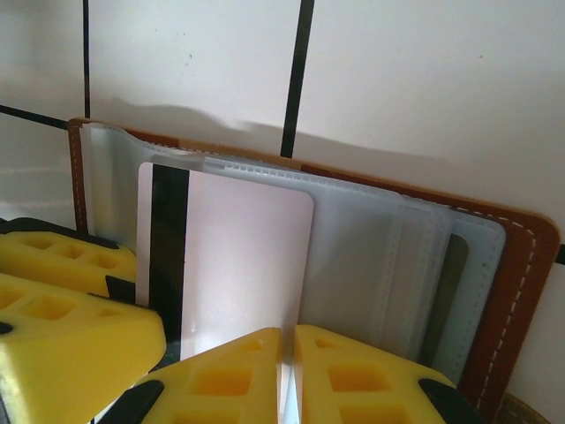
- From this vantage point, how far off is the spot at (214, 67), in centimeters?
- 10.5cm
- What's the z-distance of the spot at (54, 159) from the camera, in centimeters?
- 16.5cm
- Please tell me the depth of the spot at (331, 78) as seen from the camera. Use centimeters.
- 8.6cm
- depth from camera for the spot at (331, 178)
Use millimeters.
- 90mm
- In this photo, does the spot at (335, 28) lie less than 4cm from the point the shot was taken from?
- no
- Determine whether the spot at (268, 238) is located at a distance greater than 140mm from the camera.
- no
